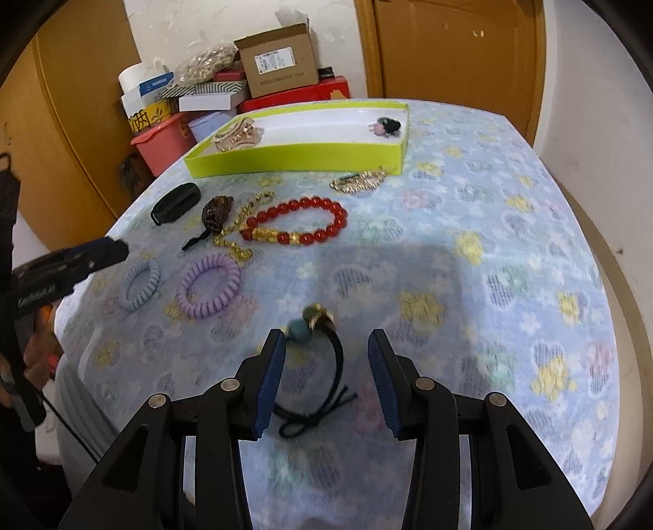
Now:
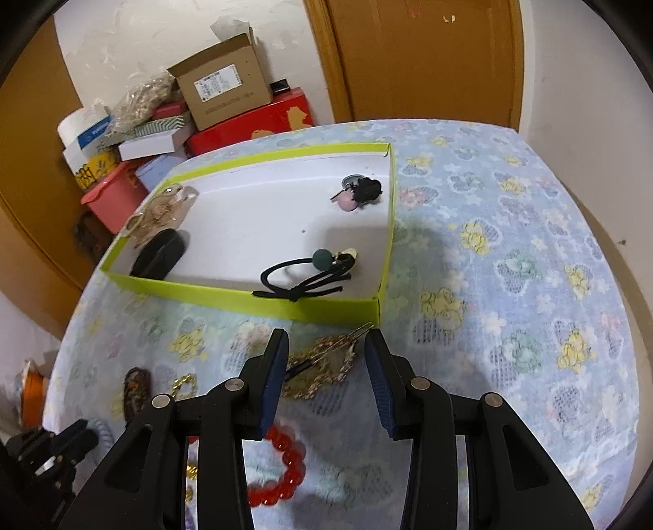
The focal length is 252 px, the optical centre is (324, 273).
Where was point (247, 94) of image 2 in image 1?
[298, 73]
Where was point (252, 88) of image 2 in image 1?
[303, 69]
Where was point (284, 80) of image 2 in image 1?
[330, 68]
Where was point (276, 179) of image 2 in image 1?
[331, 119]
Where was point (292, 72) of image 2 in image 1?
[337, 62]
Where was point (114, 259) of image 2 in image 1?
[200, 151]
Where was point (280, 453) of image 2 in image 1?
[331, 216]
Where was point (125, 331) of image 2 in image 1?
[207, 187]
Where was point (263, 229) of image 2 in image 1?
[323, 138]
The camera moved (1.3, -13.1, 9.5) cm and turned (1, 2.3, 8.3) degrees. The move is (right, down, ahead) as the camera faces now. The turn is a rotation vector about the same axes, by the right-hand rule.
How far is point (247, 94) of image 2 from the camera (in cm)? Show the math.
In image 1: (298, 73)
Lens distortion: too large to triangulate
Depth ≈ 57.2 cm
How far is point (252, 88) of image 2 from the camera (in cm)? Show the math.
In image 1: (303, 69)
Lens distortion: too large to triangulate
Depth ≈ 56.1 cm
